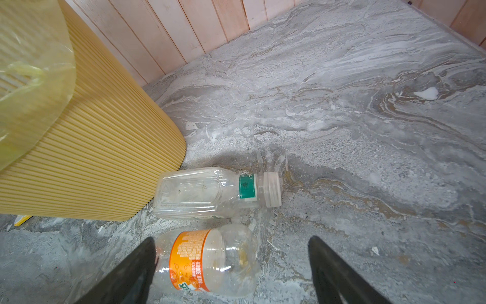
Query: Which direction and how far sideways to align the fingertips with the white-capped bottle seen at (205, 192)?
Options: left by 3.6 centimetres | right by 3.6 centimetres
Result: left by 3.6 centimetres
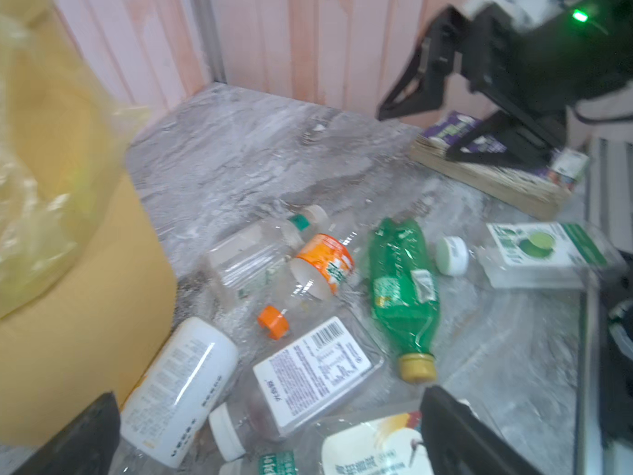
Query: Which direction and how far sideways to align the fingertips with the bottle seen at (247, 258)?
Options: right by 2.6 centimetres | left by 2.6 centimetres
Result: left by 2.6 centimetres
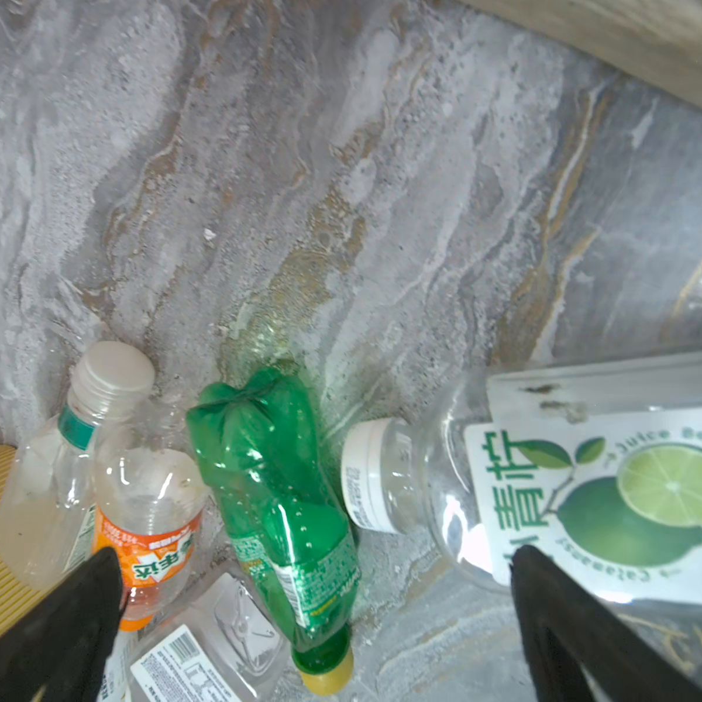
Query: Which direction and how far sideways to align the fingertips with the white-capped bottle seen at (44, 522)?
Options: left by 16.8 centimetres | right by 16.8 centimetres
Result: left by 16.8 centimetres
